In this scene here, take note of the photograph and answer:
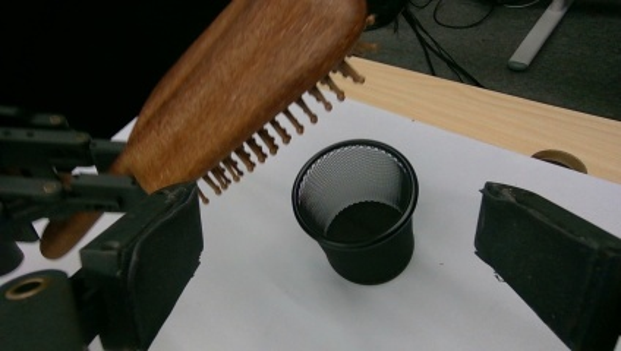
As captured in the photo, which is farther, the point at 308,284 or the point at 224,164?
the point at 308,284

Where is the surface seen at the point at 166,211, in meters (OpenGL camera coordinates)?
(-0.033, -0.008, -0.073)

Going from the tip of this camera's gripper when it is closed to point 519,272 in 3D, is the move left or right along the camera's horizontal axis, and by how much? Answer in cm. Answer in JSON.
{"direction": "right", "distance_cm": 4.2}

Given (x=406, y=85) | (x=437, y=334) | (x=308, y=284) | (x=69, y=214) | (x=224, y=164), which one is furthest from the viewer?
(x=406, y=85)

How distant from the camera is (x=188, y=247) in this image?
7.9 cm

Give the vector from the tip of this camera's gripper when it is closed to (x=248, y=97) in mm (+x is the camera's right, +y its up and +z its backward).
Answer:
(-32, 35, -5)

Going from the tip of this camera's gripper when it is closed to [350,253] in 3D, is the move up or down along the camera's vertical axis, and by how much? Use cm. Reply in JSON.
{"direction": "down", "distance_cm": 4.9}

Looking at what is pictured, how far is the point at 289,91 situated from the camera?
0.364 ft

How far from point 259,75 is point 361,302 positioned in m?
0.226

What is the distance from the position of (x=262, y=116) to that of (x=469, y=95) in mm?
365

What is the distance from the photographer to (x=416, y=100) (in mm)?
418

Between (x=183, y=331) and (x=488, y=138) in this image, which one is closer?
(x=183, y=331)

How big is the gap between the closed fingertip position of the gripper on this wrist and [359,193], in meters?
0.199

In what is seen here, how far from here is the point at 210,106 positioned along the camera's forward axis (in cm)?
12.6

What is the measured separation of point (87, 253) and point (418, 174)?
0.314 m

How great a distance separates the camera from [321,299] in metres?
0.286

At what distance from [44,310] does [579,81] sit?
1480mm

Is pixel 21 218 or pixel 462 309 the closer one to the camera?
pixel 21 218

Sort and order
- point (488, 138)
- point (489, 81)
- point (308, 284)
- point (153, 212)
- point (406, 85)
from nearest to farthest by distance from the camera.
point (153, 212) < point (308, 284) < point (488, 138) < point (406, 85) < point (489, 81)

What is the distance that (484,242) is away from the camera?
0.088 m

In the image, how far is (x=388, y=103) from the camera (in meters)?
0.427

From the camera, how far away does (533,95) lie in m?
1.113

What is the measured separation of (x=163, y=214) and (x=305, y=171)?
0.178m

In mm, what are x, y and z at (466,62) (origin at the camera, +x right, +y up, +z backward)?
(637, 459, -1288)

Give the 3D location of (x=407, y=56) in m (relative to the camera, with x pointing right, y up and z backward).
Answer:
(0.433, 0.525, -1.403)

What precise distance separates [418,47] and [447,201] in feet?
4.294

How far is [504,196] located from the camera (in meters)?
0.080
